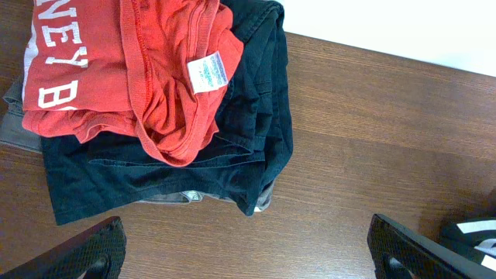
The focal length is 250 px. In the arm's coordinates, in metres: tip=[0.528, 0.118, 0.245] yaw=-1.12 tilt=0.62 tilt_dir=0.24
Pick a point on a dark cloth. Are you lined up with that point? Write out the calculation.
Dark cloth: pixel (104, 175)
Where the gripper would land if lowered straight down: (222, 194)
Gap right in the image: about -0.130 m
Gap up in the image: about 0.021 m
Image right, in the arm's axes = (cos(yaw), sin(yaw)) = (cos(-1.12), sin(-1.12)) = (0.436, -0.900)
Image up, in the arm's axes = (-sin(yaw), cos(yaw)) = (0.900, 0.436)
Move = gap right * image right + gap up * image up = -0.130 * (0.436, -0.900) + 0.021 * (0.900, 0.436) = (-0.038, 0.126) m
Goal = tip + move = (0.528, 0.118) + (-0.038, 0.126) = (0.490, 0.244) m
Distance to move = sqrt((-0.038)^2 + 0.126^2) = 0.132 m
Lined up (within 0.02 m)? 0.132 >= 0.02, so no
